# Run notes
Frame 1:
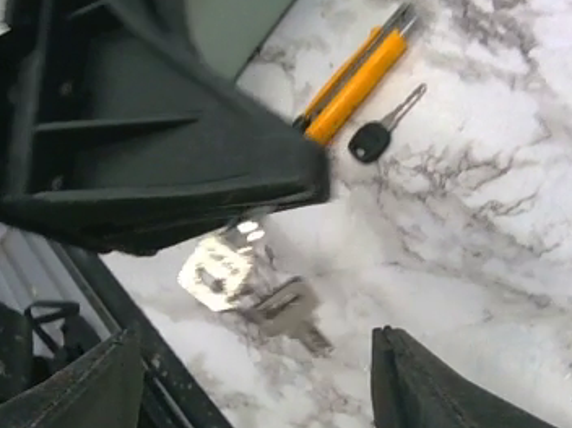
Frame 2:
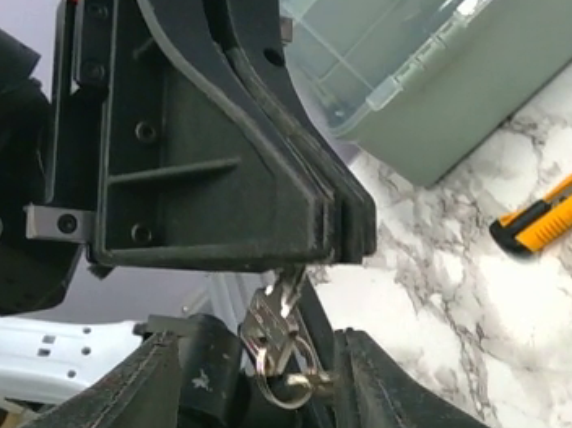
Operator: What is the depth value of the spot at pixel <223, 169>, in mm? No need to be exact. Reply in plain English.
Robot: From the lens, the spot at pixel <223, 169> is about 158mm away.
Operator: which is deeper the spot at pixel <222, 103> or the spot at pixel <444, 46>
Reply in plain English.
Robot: Of the spot at pixel <222, 103> and the spot at pixel <444, 46>, the one with the larger depth is the spot at pixel <444, 46>.
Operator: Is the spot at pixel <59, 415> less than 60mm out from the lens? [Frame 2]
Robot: No.
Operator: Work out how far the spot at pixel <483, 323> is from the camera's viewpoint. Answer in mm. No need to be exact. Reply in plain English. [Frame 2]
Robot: From where the picture was taken, the spot at pixel <483, 323> is about 431mm away.
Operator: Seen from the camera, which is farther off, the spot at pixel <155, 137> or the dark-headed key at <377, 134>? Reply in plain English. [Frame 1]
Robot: Looking at the spot at pixel <155, 137> and the dark-headed key at <377, 134>, the one further back is the dark-headed key at <377, 134>.
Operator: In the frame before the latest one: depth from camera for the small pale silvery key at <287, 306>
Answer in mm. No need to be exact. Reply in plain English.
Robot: From where the picture was taken, the small pale silvery key at <287, 306> is about 412mm away.
